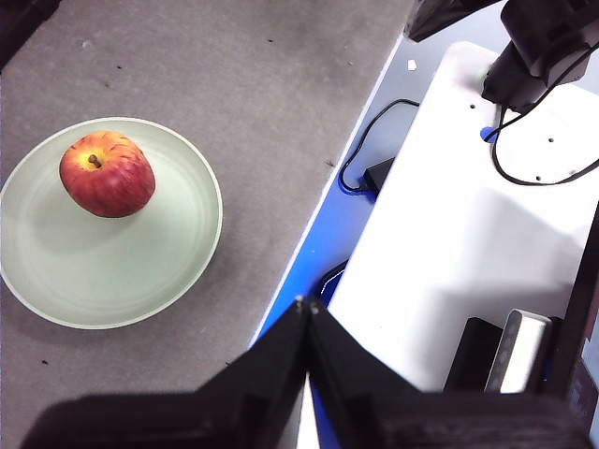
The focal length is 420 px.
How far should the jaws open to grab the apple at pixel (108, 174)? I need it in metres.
My estimate is 0.065 m.
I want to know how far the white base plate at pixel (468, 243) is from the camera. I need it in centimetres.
I'd estimate 42.8 cm.
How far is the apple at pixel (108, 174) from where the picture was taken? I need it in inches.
Around 13.1 in.
